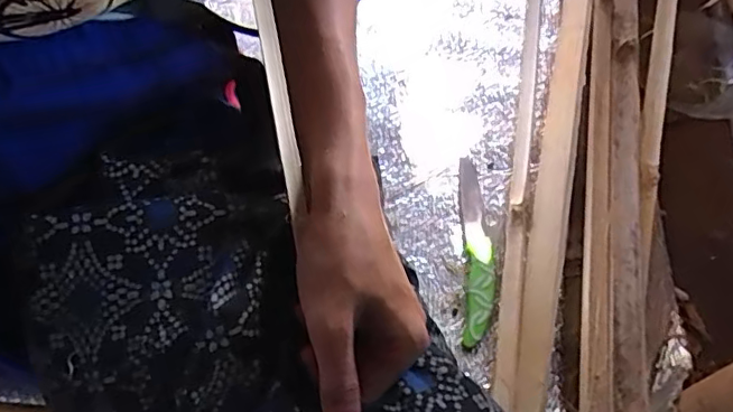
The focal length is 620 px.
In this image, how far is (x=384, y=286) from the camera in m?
0.313

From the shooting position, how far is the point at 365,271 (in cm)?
31.0

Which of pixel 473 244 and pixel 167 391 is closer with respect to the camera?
pixel 167 391

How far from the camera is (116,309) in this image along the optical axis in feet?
1.081

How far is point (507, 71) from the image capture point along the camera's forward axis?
629mm

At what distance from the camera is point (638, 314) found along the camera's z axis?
1.593ft

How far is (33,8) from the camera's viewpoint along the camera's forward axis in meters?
0.293

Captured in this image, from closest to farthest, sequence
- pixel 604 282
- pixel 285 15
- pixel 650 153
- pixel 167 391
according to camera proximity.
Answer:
pixel 167 391 < pixel 285 15 < pixel 604 282 < pixel 650 153

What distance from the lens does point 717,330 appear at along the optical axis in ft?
1.749

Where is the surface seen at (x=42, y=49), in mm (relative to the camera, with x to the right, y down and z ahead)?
(-178, -86, 343)

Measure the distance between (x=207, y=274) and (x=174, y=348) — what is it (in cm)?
4.4

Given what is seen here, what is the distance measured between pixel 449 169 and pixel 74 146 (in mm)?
328

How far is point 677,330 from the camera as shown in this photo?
0.526m

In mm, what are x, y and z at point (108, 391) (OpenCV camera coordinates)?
(-133, 96, 322)

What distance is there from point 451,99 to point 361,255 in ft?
1.128

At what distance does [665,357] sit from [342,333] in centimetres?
33.6

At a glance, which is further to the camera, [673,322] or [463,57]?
[463,57]

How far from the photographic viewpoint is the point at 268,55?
34.3cm

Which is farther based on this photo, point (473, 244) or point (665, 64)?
point (665, 64)

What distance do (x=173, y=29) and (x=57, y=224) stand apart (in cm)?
14.1

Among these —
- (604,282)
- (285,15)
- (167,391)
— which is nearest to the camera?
(167,391)

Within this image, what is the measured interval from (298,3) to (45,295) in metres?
0.211

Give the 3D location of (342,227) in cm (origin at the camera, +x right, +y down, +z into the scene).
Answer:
(-1.2, 1.1, 31.3)
